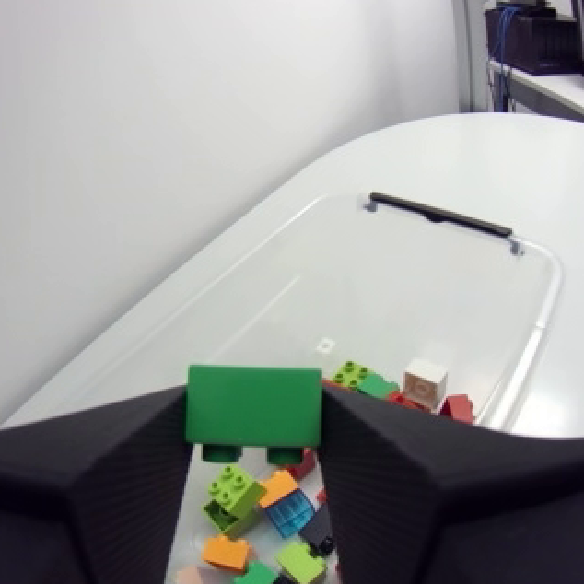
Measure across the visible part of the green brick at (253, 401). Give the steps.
True size ≈ 1.8 cm
Opposite edges: (252, 445), (255, 366)
Size in pixels = √((255 - 252)² + (445 - 366)²) = 79 px
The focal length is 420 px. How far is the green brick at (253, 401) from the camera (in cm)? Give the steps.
Depth = focal length · true size / size in pixels = 420 · 1.8 / 79 = 9.6 cm
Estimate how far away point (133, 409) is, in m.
0.07
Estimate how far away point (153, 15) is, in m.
0.46
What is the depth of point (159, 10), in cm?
45.9
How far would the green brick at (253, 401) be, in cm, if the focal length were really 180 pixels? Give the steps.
Depth = focal length · true size / size in pixels = 180 · 1.8 / 79 = 4.1 cm
